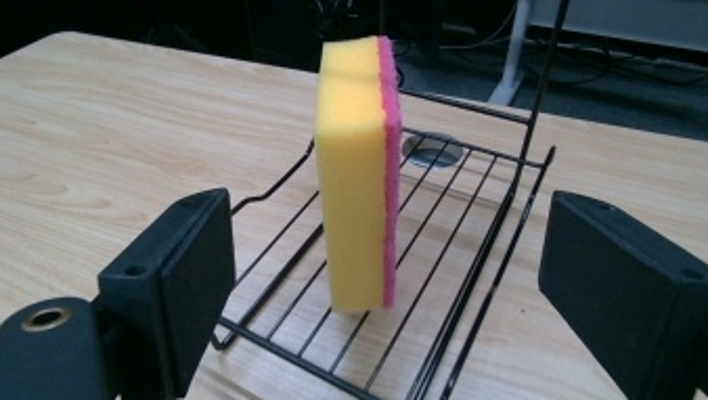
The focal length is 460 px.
The surface at <428, 225> lies at roughly 31.2 cm from the camera.
As for the surface at <210, 40> and the surface at <298, 342>, the farther away is the surface at <210, 40>.
The camera is separated from the surface at <133, 55> by 53.7 cm.
The surface at <7, 21> sits 106.1 cm from the camera.
Along the camera's viewing axis, the surface at <63, 191> is 36.2 cm out.
The surface at <114, 99> sits 46.6 cm from the camera.
The direct distance between the surface at <298, 342> and the surface at <210, 40> works out to 164.4 cm.
